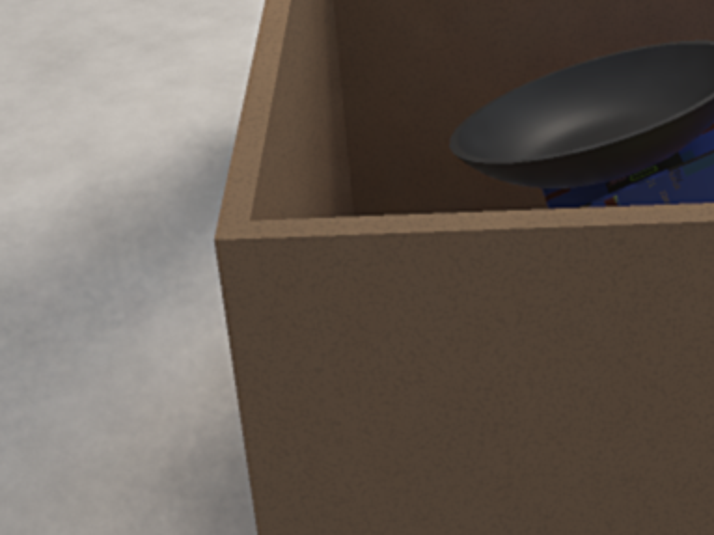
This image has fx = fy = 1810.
more distant of the point at (312, 433) / the bowl at (603, 114)	The bowl at (603, 114)
more distant of the point at (696, 362) / the point at (634, 135)	The point at (634, 135)
more distant of the point at (612, 92) / the point at (614, 360)	The point at (612, 92)
more distant of the point at (232, 424) / the point at (700, 457)	The point at (232, 424)
spatial distance the bowl at (603, 114) to the point at (700, 457)	19.6 centimeters
